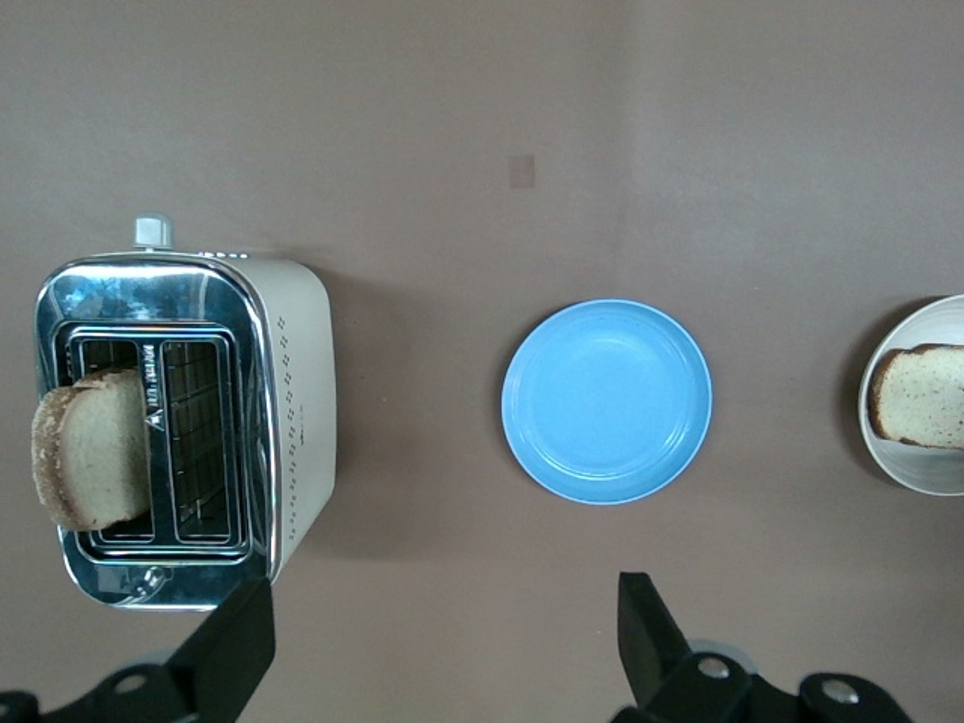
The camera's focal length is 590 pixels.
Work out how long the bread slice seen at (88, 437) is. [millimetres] I'd guess 98 mm.
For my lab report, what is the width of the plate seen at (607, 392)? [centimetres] Something like 19.6 cm.
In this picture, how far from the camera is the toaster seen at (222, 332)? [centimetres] 37.2 cm from the camera.
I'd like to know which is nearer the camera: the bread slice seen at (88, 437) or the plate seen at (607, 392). Pretty sure it's the bread slice.
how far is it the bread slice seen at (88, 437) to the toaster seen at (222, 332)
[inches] About 4.1 in apart.
